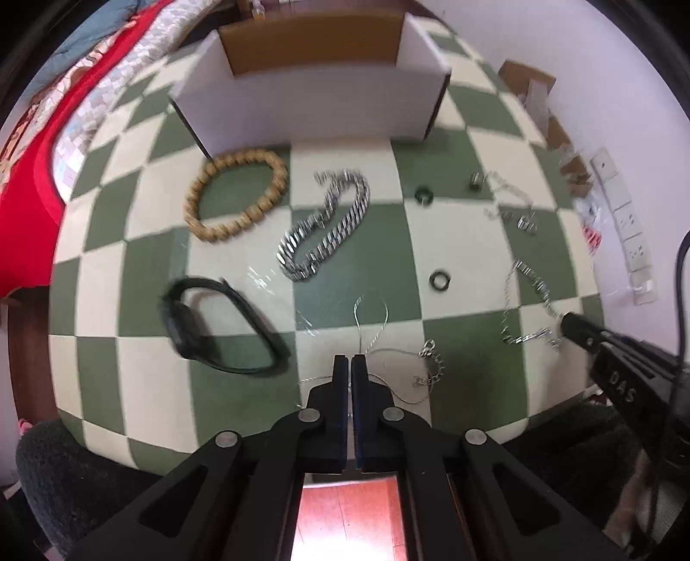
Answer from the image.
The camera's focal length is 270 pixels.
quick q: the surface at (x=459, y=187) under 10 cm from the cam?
No.
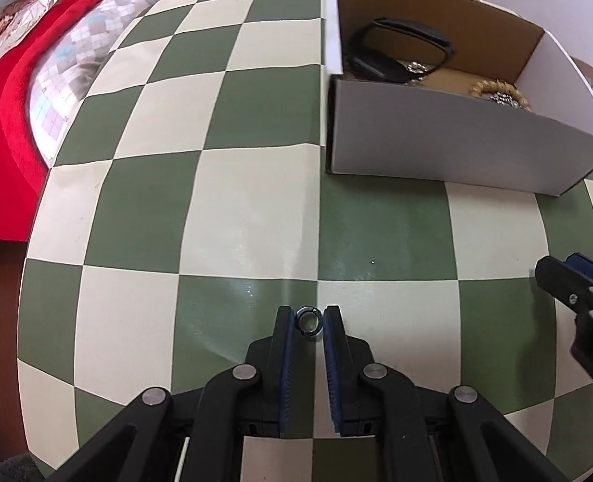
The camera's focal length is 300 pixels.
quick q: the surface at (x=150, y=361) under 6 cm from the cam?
No.
